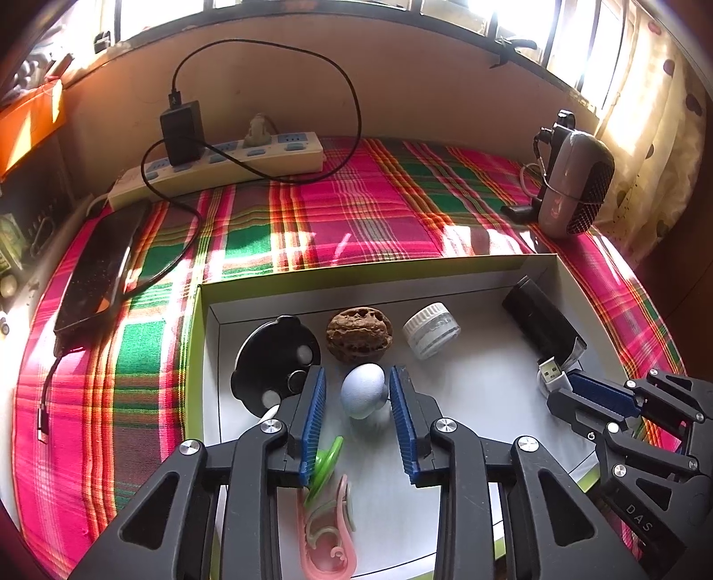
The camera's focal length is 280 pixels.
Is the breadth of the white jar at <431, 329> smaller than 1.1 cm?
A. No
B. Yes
A
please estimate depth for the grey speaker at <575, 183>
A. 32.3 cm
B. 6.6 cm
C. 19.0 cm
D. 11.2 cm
C
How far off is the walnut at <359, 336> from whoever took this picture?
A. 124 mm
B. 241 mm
A
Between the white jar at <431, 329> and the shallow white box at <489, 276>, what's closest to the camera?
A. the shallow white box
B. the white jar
B
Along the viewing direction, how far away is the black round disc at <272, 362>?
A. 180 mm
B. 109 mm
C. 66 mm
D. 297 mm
B
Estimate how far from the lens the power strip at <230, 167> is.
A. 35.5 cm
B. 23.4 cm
B
